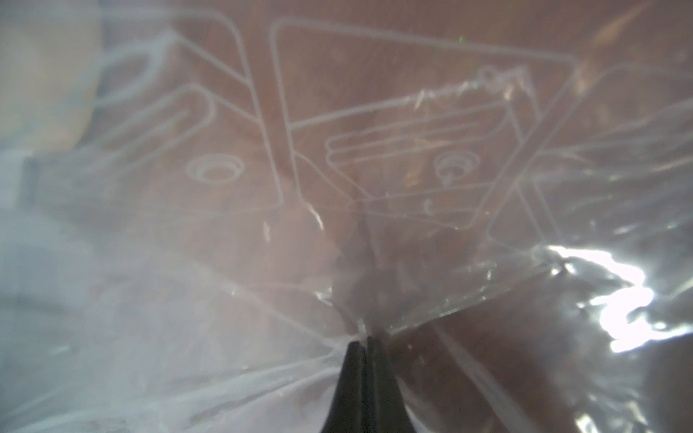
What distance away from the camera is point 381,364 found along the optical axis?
0.08m

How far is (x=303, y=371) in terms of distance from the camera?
5.16 inches

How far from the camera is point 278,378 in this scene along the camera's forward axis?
5.41 inches

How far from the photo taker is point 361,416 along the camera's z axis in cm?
6.2

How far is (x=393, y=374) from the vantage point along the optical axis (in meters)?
0.07

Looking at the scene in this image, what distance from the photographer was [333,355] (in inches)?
4.87

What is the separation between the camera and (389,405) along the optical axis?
0.06 m

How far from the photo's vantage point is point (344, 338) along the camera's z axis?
12.2 centimetres

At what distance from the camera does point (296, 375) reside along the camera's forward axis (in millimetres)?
133
